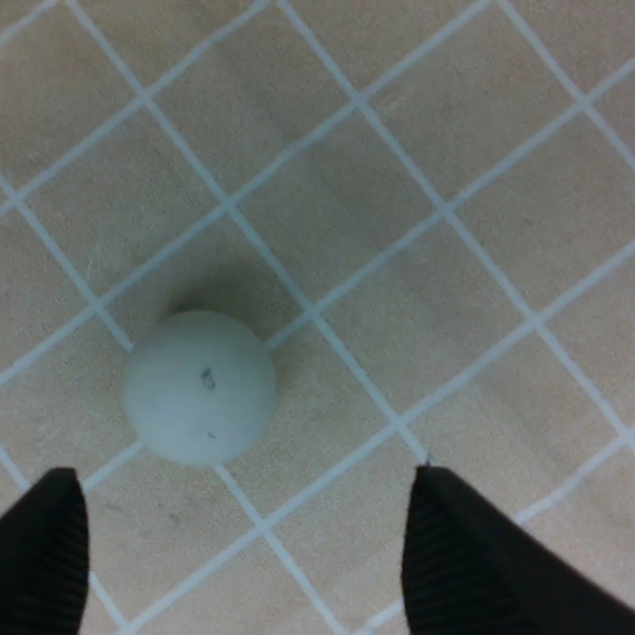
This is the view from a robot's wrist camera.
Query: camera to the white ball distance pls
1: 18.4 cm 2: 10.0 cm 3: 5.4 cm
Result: 1
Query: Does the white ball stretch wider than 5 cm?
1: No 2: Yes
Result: 1
